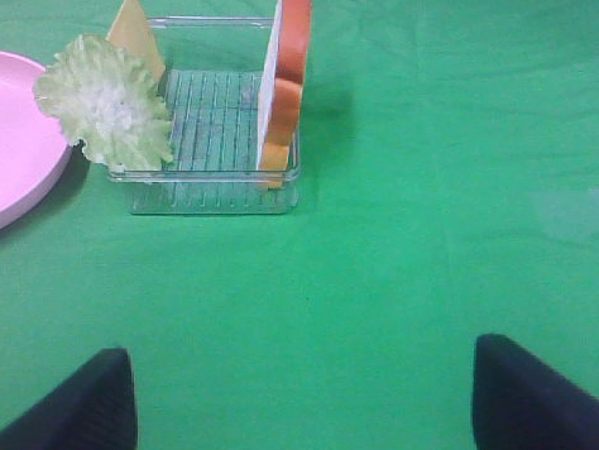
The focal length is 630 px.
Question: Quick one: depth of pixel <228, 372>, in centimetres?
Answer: 37.9

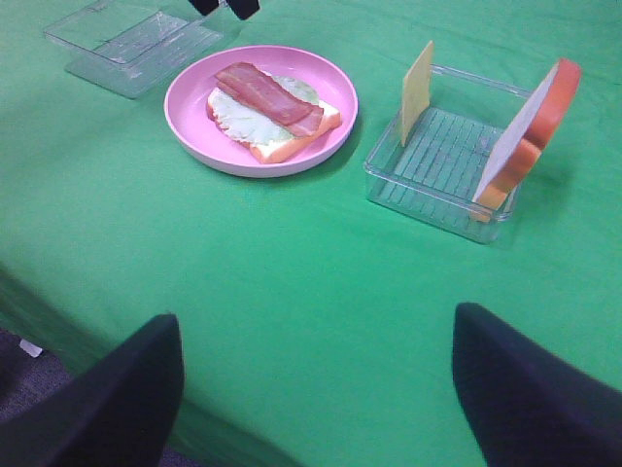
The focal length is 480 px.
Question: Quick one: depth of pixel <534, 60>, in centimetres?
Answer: 64.3

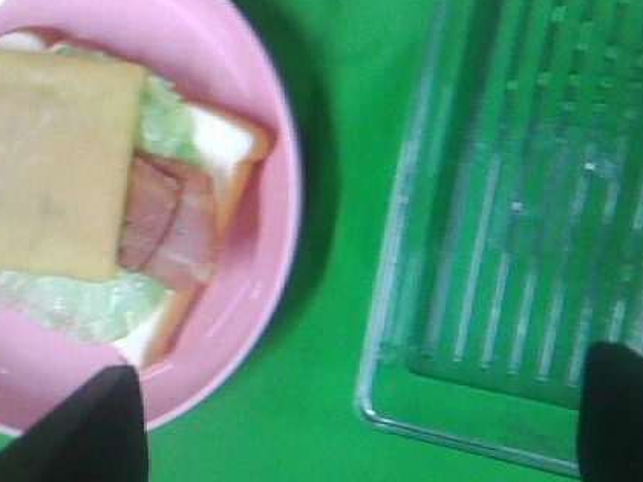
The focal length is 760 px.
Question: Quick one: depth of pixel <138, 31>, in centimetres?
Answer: 31.8

